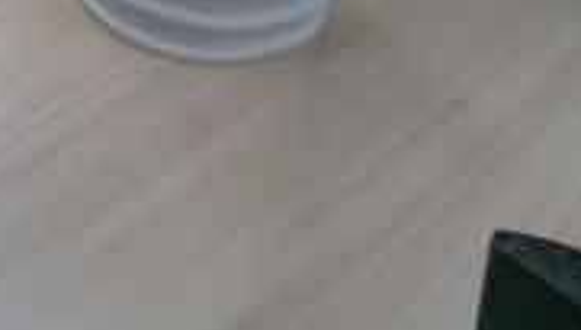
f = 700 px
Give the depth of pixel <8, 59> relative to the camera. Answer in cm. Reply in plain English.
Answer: The distance between the camera and pixel <8, 59> comes out to 19.2 centimetres.
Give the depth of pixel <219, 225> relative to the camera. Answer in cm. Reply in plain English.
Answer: The distance between the camera and pixel <219, 225> comes out to 17.2 centimetres.
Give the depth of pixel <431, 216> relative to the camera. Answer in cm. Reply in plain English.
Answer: The distance between the camera and pixel <431, 216> comes out to 19.5 centimetres.
